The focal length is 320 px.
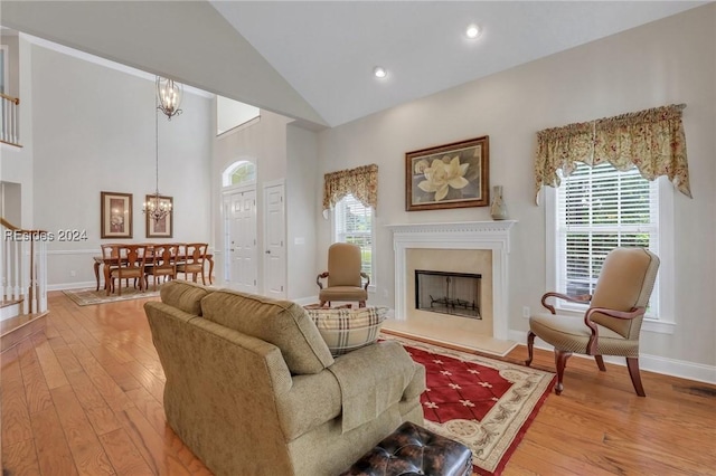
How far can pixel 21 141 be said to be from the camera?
6078mm

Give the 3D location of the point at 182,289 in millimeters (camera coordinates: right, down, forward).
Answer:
(-1015, 302, 1871)

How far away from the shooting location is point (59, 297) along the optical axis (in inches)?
242

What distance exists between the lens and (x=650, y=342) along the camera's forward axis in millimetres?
2928

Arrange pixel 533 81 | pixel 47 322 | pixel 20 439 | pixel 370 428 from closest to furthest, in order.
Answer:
1. pixel 370 428
2. pixel 20 439
3. pixel 533 81
4. pixel 47 322

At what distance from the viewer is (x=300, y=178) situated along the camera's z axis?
5.75 m

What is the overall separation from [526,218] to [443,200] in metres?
1.02

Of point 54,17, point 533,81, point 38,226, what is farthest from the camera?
point 38,226

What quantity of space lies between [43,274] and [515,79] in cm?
640

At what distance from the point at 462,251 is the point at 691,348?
7.09 feet

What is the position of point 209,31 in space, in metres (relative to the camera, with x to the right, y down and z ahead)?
(-1.74, -2.43, 3.80)

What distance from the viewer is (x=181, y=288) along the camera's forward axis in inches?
74.5

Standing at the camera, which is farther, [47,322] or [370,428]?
[47,322]

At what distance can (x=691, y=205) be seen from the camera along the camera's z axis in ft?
8.98

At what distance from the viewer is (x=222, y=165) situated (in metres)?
7.63

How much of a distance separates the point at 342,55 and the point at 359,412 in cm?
418

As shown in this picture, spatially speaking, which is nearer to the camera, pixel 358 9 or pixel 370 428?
pixel 370 428

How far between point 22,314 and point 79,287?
3682 mm

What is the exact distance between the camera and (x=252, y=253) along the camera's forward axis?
21.9 feet

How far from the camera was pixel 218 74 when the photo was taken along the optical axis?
153 inches

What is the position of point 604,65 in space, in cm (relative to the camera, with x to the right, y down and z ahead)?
(239, -168, 313)

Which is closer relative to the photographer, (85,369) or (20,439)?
(20,439)

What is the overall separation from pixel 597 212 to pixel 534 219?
560 millimetres
